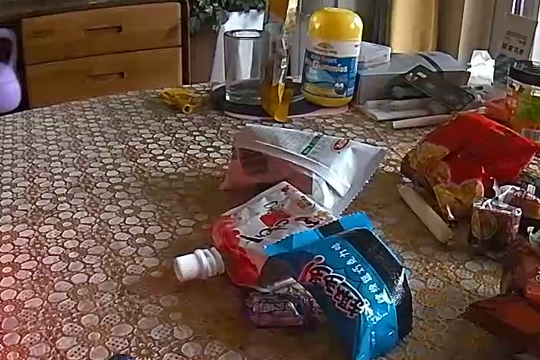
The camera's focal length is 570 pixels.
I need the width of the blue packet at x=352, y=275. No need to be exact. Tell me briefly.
The blue packet at x=352, y=275: about 5cm.
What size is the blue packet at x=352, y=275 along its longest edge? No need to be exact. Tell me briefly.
Roughly 7cm at its longest.
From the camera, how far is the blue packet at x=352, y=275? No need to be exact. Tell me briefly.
The camera is 28cm from the blue packet at x=352, y=275.
